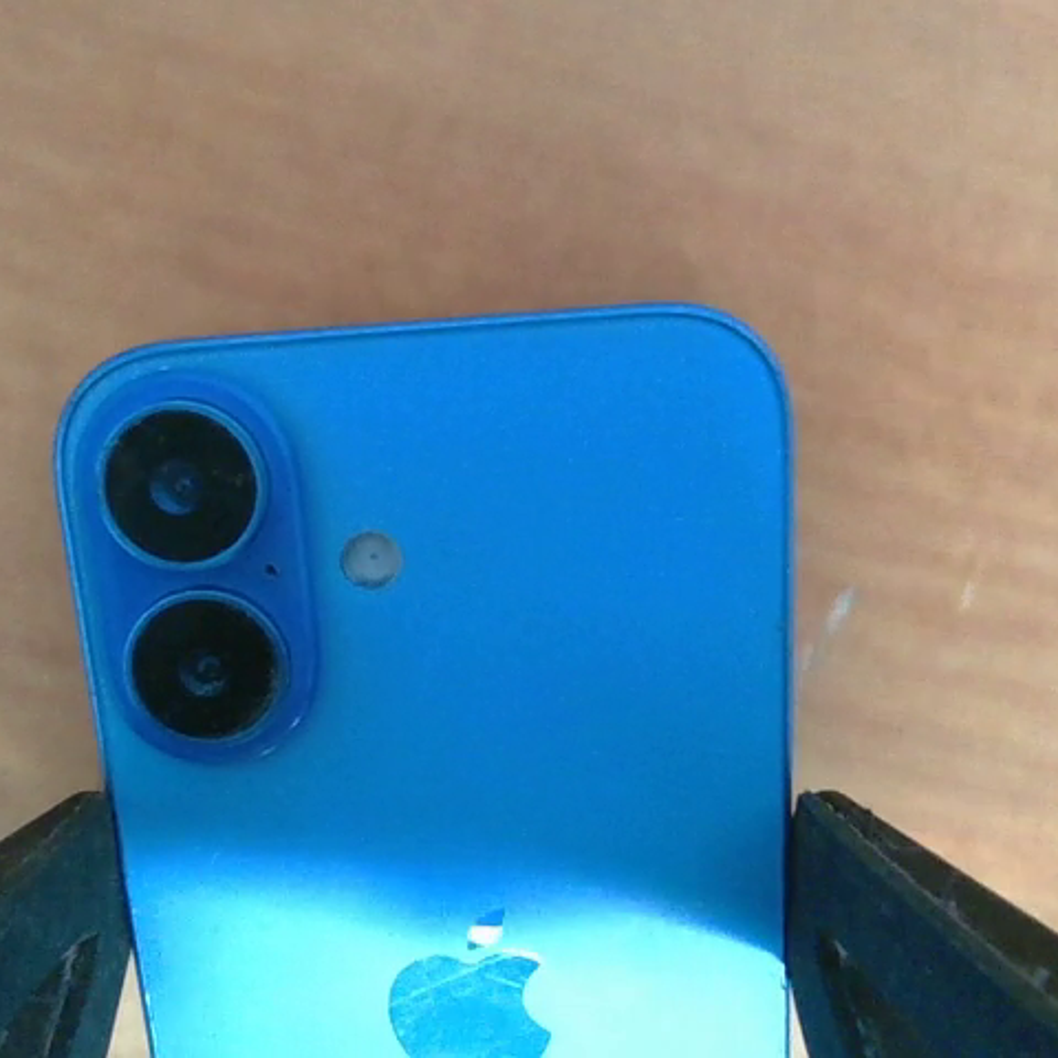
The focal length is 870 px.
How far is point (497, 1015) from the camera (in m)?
0.091
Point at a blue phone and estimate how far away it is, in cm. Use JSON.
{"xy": [433, 594], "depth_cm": 8.2}
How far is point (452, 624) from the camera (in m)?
0.082
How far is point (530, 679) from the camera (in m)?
0.084
